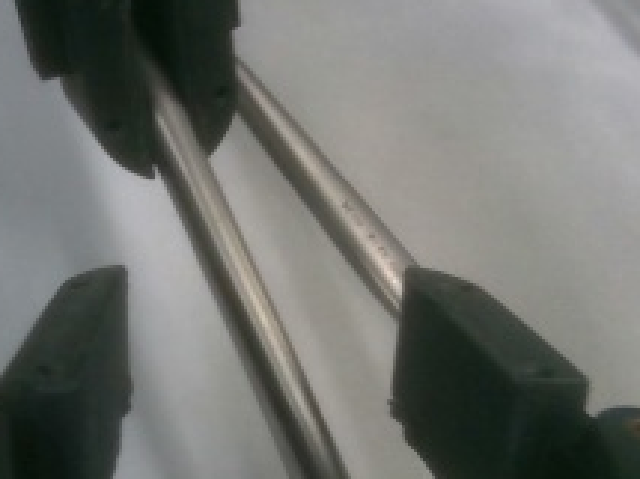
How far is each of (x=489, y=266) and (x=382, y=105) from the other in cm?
5.9

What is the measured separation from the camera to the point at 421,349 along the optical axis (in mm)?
92

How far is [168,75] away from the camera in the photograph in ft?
0.364

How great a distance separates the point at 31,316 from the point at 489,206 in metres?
0.128

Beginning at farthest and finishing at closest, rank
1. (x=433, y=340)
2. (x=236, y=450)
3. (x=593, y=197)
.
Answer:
(x=593, y=197) > (x=236, y=450) > (x=433, y=340)

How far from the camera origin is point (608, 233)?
19.3 cm

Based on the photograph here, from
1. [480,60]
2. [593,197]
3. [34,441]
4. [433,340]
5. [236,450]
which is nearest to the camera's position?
[34,441]

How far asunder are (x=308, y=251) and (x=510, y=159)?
2.67 inches

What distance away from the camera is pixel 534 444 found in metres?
0.072

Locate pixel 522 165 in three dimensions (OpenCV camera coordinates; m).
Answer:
(0.057, -0.021, 0.201)

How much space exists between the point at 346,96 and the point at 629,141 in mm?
84

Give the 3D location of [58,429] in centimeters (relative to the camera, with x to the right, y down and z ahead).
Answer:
(-2.9, 2.1, 6.8)

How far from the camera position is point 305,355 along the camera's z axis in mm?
163

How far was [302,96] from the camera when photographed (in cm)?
20.3

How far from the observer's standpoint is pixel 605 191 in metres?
0.200

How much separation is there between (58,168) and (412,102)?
10.8 cm

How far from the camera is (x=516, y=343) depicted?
0.078 meters

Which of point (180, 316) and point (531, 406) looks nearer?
point (531, 406)

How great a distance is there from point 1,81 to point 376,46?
0.390 feet

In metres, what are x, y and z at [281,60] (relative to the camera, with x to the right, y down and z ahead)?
(-0.013, -0.056, 0.208)

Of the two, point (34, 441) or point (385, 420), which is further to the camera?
point (385, 420)

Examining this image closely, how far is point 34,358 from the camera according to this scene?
0.073 m

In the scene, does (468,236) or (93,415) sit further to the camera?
(468,236)
